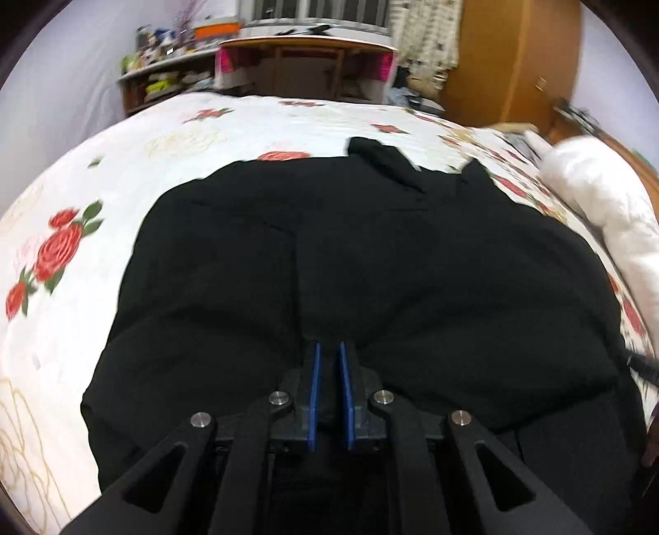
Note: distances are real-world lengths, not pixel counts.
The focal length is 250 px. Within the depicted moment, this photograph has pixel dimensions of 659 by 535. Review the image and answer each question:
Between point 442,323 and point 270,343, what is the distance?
0.09 m

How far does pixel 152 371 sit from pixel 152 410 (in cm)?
1.7

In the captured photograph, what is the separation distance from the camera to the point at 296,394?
0.08m

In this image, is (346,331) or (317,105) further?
(317,105)

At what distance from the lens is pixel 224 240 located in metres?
0.13

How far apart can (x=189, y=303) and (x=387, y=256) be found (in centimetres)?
11.5

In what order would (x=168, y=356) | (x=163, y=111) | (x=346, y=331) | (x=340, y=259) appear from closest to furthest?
(x=168, y=356) → (x=346, y=331) → (x=340, y=259) → (x=163, y=111)

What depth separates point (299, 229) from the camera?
155mm

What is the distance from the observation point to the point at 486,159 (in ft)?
1.90

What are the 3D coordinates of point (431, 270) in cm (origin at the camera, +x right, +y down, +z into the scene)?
(6.4, -0.7, 14.5)

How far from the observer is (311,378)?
0.08m

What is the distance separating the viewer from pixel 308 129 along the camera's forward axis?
470 mm

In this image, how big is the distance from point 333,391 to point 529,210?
331mm

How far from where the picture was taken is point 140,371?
8.4cm

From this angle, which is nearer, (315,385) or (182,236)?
(315,385)

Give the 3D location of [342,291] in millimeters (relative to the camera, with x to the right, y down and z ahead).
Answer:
(8, 4, 128)

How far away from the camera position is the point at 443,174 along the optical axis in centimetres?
27.4
